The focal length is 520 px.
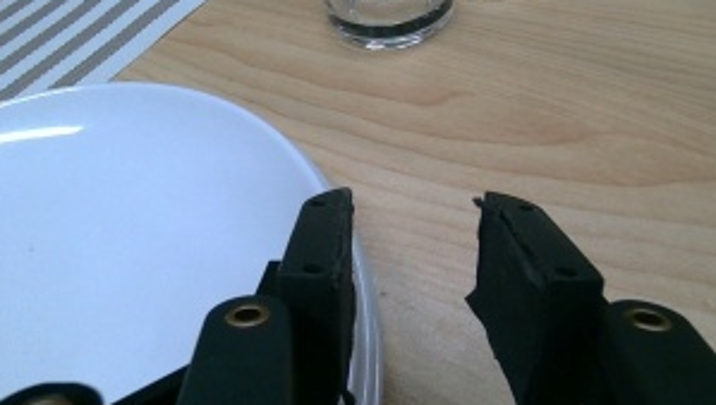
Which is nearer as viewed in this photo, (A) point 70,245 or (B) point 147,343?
(B) point 147,343

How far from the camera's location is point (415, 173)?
180mm

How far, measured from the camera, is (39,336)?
0.165 meters

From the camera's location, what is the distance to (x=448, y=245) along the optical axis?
15.9 centimetres

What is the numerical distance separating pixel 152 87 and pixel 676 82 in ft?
0.623

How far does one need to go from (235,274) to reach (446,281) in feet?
0.215

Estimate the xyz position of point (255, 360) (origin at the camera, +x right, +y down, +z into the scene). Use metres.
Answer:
(-0.012, 0.019, 0.063)

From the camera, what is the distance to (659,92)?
0.187 meters

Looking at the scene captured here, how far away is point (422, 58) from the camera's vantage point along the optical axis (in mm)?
219

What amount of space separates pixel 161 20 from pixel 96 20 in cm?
3.9

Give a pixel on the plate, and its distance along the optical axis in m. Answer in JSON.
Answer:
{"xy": [49, 255], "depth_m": 0.178}

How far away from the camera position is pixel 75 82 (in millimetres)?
245

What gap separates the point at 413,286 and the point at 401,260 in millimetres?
10

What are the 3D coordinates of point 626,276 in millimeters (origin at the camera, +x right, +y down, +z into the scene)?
(76, 21, 144)

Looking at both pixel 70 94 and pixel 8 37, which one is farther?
pixel 8 37

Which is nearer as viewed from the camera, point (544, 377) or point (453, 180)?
point (544, 377)

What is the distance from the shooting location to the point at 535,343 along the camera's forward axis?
75mm

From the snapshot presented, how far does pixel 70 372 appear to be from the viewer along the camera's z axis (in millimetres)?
151
